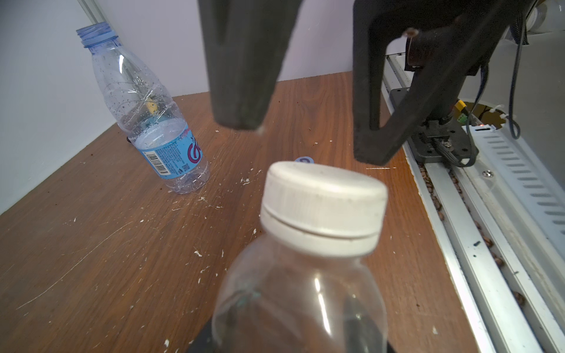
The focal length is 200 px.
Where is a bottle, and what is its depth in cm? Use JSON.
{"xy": [134, 91], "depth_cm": 21.3}
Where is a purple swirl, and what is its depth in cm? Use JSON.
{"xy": [194, 151], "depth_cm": 28.2}
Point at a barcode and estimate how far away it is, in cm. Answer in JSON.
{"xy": [157, 165], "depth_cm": 26.3}
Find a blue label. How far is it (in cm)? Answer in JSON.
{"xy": [171, 149], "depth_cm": 25.6}
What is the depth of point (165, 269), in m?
0.23
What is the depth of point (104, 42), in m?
0.19
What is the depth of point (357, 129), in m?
0.09
